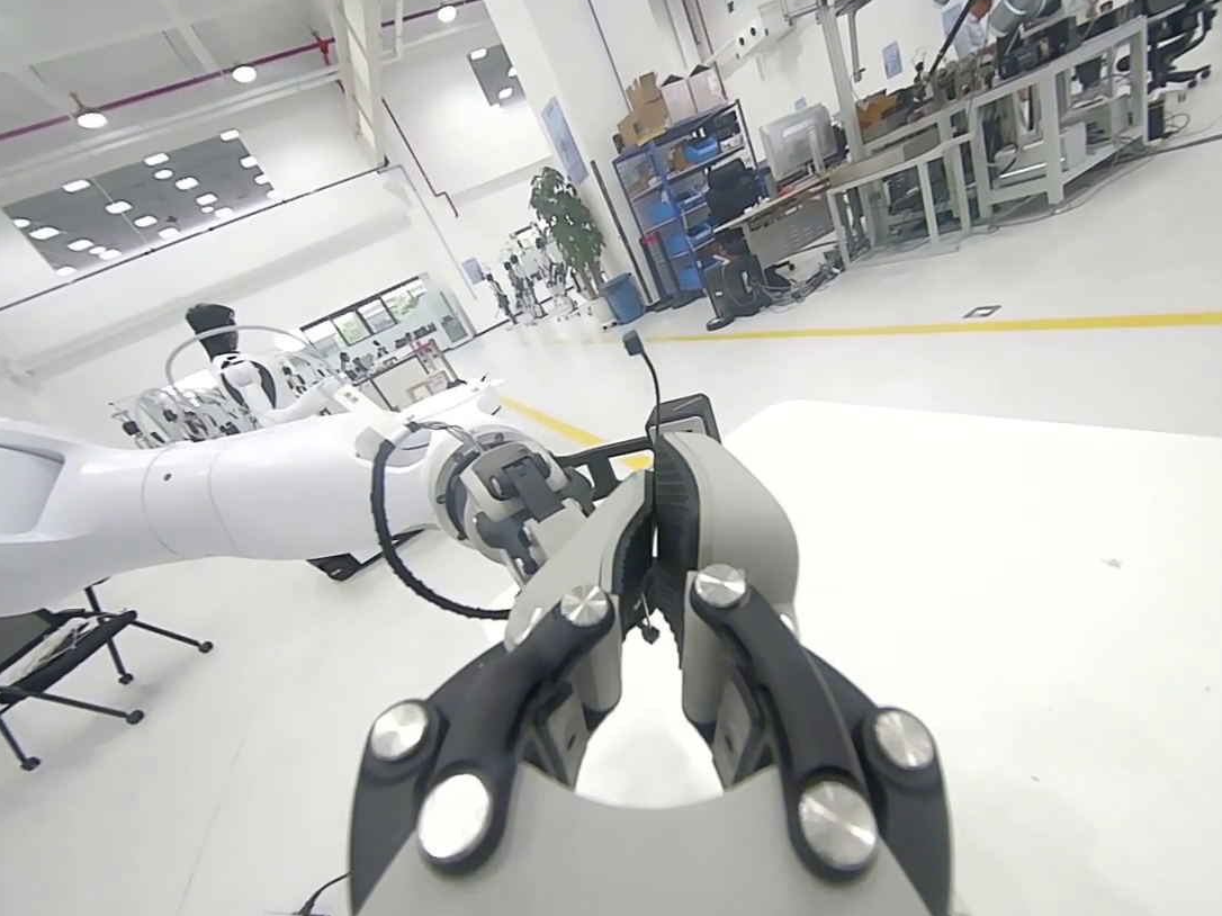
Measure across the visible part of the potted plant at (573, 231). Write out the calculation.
Actual size ~ 124.7 cm
Edge pixels: (537, 173), (604, 279)
Apparent size = sqrt((604 - 537)**2 + (279 - 173)**2) = 125 px
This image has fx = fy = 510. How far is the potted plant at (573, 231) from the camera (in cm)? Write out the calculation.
Depth = focal length * actual size / apparent size = 510 * 124.7 / 125 = 508.8 cm
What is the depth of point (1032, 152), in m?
3.269
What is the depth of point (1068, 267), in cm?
240.7
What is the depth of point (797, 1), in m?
3.784
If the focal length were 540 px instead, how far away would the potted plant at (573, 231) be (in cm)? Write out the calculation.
Depth = focal length * actual size / apparent size = 540 * 124.7 / 125 = 538.7 cm
